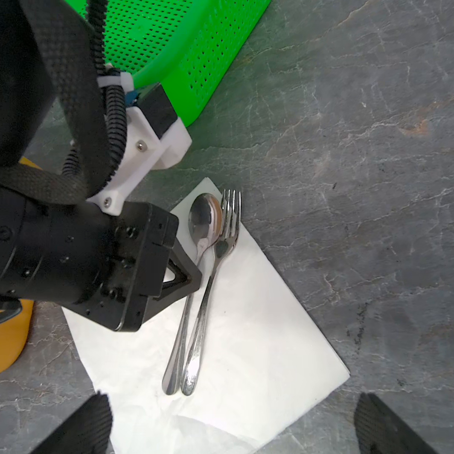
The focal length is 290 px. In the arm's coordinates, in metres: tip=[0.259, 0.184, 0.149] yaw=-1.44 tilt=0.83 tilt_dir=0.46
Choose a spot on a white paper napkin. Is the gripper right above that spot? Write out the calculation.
White paper napkin: at (272, 370)
Spot straight below the gripper: (288, 372)
Gap right in the picture ~ -0.013 m
Gap up in the picture ~ 0.002 m
Picture right, in the arm's axes = (cos(yaw), sin(yaw)) = (cos(-1.44), sin(-1.44)) = (0.130, -0.991)
Picture up, in the arm's axes = (-sin(yaw), cos(yaw)) = (0.991, 0.130)
Move = gap right * picture right + gap up * picture up = -0.013 * (0.130, -0.991) + 0.002 * (0.991, 0.130) = (0.000, 0.013) m
Target = tip + move = (0.259, 0.184) + (0.000, 0.013) = (0.259, 0.197) m
Length of the move = sqrt(0.000**2 + 0.013**2) = 0.013 m
Lined up (within 0.02 m)? 0.013 < 0.02, so yes
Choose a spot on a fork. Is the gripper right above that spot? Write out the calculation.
Fork: at (232, 198)
Spot straight below the gripper: (288, 372)
Gap right in the picture ~ -0.043 m
Gap up in the picture ~ 0.141 m
Picture right, in the arm's axes = (cos(yaw), sin(yaw)) = (cos(-1.44), sin(-1.44)) = (0.130, -0.991)
Picture up, in the arm's axes = (-sin(yaw), cos(yaw)) = (0.991, 0.130)
Move = gap right * picture right + gap up * picture up = -0.043 * (0.130, -0.991) + 0.141 * (0.991, 0.130) = (0.134, 0.061) m
Target = tip + move = (0.259, 0.184) + (0.134, 0.061) = (0.393, 0.245) m
Length of the move = sqrt(0.134**2 + 0.061**2) = 0.147 m
Lined up (within 0.02 m)? 0.147 >= 0.02, so no
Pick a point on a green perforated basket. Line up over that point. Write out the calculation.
Green perforated basket: at (175, 41)
Spot straight below the gripper: (288, 372)
Gap right in the picture ~ -0.053 m
Gap up in the picture ~ 0.214 m
Picture right, in the arm's axes = (cos(yaw), sin(yaw)) = (cos(-1.44), sin(-1.44)) = (0.130, -0.991)
Picture up, in the arm's axes = (-sin(yaw), cos(yaw)) = (0.991, 0.130)
Move = gap right * picture right + gap up * picture up = -0.053 * (0.130, -0.991) + 0.214 * (0.991, 0.130) = (0.205, 0.080) m
Target = tip + move = (0.259, 0.184) + (0.205, 0.080) = (0.464, 0.264) m
Length of the move = sqrt(0.205**2 + 0.080**2) = 0.220 m
Lined up before moving (within 0.02 m)? 0.220 >= 0.02, so no
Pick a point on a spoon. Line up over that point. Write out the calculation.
Spoon: at (206, 212)
Spot straight below the gripper: (288, 372)
Gap right in the picture ~ -0.063 m
Gap up in the picture ~ 0.125 m
Picture right, in the arm's axes = (cos(yaw), sin(yaw)) = (cos(-1.44), sin(-1.44)) = (0.130, -0.991)
Picture up, in the arm's axes = (-sin(yaw), cos(yaw)) = (0.991, 0.130)
Move = gap right * picture right + gap up * picture up = -0.063 * (0.130, -0.991) + 0.125 * (0.991, 0.130) = (0.116, 0.079) m
Target = tip + move = (0.259, 0.184) + (0.116, 0.079) = (0.375, 0.263) m
Length of the move = sqrt(0.116**2 + 0.079**2) = 0.140 m
Lined up before moving (within 0.02 m)? 0.140 >= 0.02, so no
